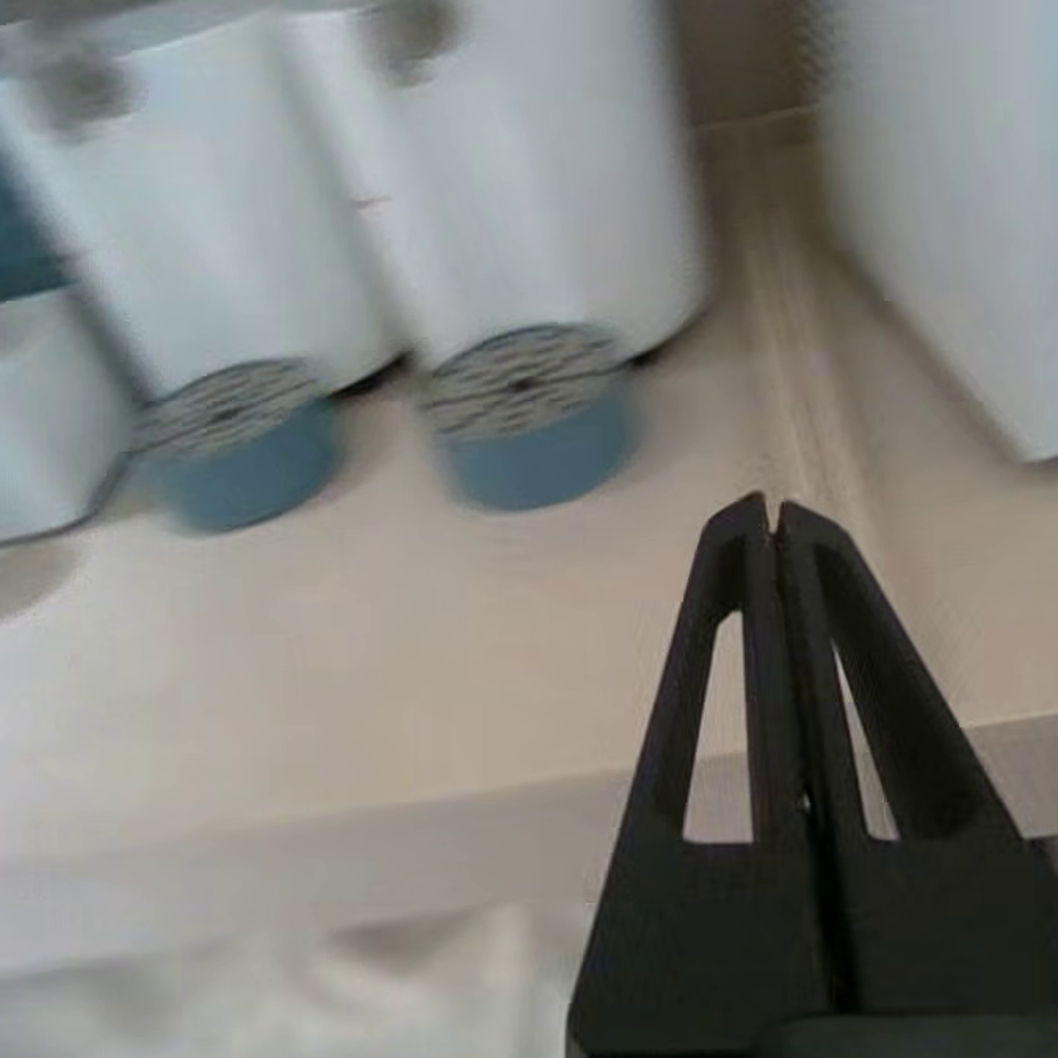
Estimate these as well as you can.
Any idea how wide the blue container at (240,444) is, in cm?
10.9 centimeters
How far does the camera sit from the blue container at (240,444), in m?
0.592 meters
